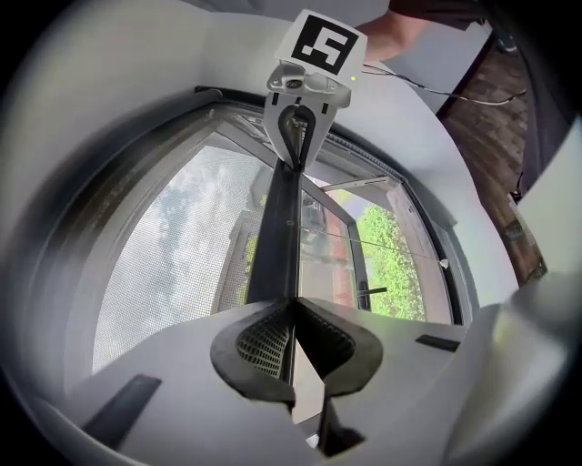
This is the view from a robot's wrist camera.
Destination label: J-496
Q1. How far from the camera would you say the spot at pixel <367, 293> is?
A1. 480mm.

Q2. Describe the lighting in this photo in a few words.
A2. Bright daylight through the window

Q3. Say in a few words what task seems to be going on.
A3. Opening or closing a window

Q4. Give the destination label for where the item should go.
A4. The destination label is J-496.

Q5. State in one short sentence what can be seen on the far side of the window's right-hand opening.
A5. Bright green foliage is outside, beyond the right-hand opening of the window.

